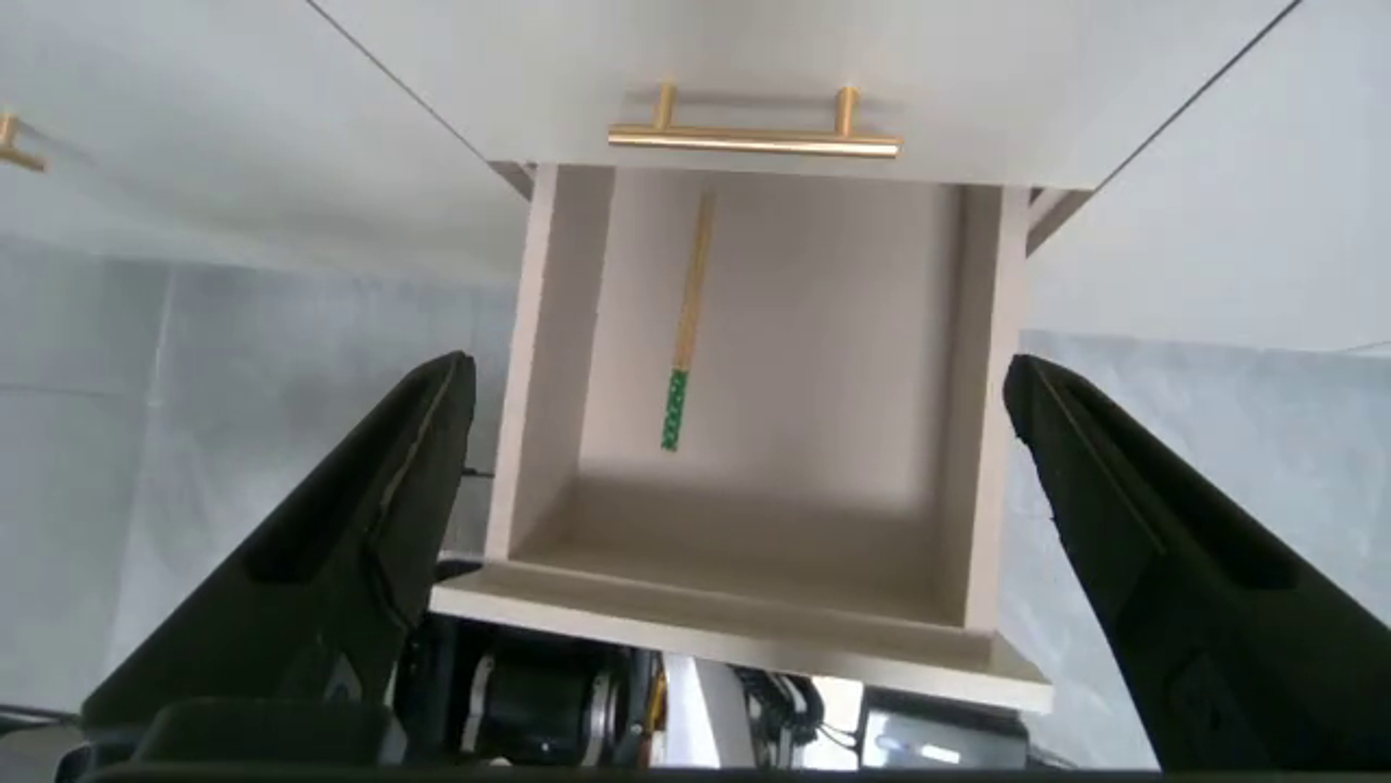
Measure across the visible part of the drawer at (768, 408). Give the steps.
Actual size ≈ 35.7 cm
Edges: (510, 367), (1008, 447)
Apparent size = √((1008 - 510)² + (447 - 367)²) = 504 px
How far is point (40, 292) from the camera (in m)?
0.984
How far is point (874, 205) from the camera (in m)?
0.622
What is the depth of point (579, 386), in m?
0.645
